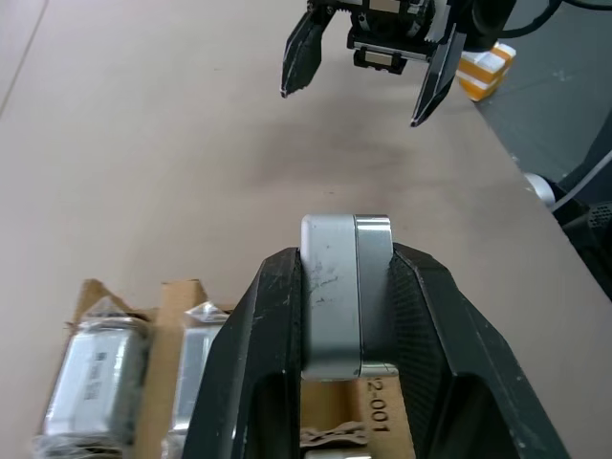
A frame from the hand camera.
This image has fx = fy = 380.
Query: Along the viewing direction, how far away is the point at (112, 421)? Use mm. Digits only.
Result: 139
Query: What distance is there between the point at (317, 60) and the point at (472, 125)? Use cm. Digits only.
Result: 13.5
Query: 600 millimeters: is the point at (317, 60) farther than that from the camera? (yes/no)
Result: No.
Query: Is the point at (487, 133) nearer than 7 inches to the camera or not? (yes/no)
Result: No.
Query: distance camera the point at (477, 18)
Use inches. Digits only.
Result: 9.0
